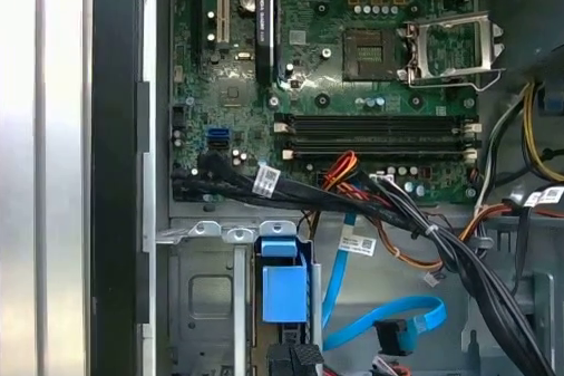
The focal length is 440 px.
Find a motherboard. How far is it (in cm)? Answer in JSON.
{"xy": [305, 64], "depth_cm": 35.4}
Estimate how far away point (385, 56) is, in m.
0.352
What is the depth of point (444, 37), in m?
0.355
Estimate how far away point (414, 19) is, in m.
0.354
